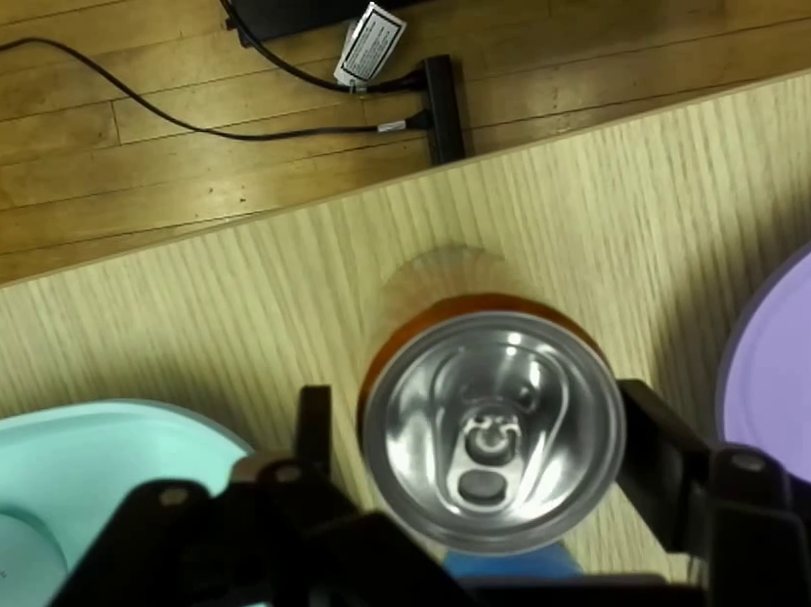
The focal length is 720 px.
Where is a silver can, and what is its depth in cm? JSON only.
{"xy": [491, 406], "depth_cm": 14.6}
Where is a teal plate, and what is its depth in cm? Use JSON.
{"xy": [53, 465], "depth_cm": 27.1}
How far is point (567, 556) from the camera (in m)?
0.25
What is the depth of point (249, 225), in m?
0.25
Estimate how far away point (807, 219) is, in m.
0.23
